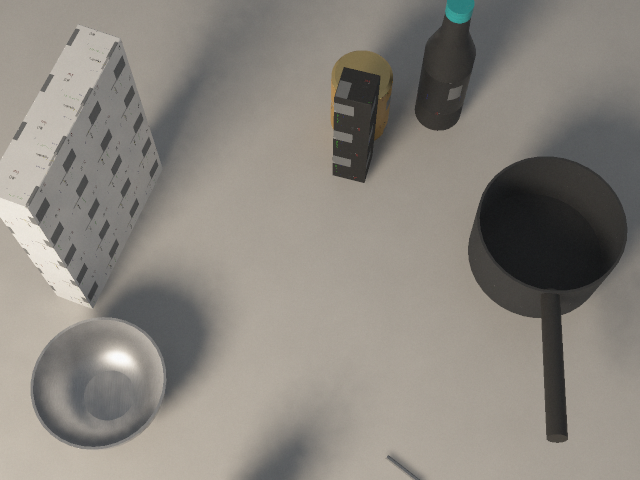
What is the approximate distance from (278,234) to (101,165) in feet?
0.84

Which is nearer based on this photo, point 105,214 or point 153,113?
point 105,214

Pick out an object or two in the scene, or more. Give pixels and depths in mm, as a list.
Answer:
- bottle [446, 68]: 1154 mm
- pot [546, 248]: 1217 mm

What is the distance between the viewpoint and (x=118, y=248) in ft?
3.95

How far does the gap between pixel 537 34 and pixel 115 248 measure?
62.7 centimetres

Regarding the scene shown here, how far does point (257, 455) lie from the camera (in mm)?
1124

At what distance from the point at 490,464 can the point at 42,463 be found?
0.50m

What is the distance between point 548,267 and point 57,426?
0.60 m

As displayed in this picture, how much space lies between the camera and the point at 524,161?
1.16m

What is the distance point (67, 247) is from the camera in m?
1.05

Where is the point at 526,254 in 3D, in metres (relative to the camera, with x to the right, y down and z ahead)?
(0.251, 0.018, 1.214)

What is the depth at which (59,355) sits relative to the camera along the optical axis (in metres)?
1.13

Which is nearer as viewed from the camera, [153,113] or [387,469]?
[387,469]

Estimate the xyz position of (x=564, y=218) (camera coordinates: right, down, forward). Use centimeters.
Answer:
(30.2, -2.7, 123.2)

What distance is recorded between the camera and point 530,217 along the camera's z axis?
1.23 metres

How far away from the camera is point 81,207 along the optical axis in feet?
3.44

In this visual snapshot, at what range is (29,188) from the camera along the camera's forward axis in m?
0.93

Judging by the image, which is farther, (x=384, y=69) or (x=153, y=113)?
(x=153, y=113)
